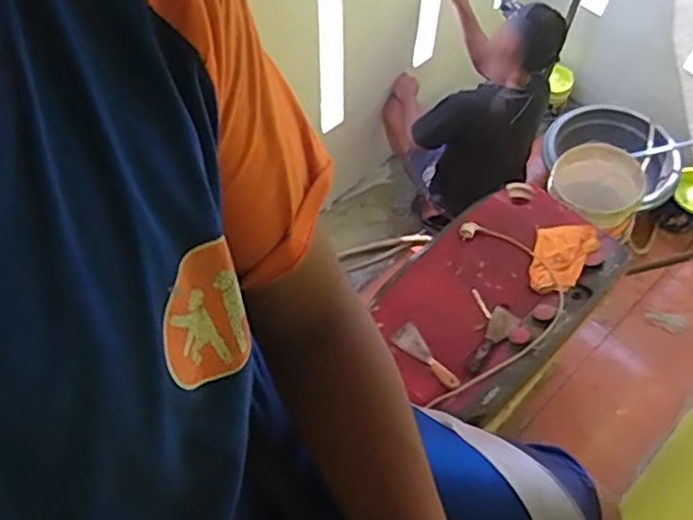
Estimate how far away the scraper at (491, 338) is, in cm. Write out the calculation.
Edge pixels: (513, 313), (466, 367)
True span ≈ 17.7 cm
Apparent span = sqrt((513 - 466)^2 + (367 - 313)^2) = 72 px
Focal length ≈ 660 px
Depth = focal length * true span / apparent span = 660 * 17.7 / 72 = 162.2 cm
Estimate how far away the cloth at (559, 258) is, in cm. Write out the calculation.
Edge pixels: (533, 247), (598, 247)
True span ≈ 17.5 cm
Apparent span = 598 - 533 = 65 px
Depth = focal length * true span / apparent span = 660 * 17.5 / 65 = 177.7 cm
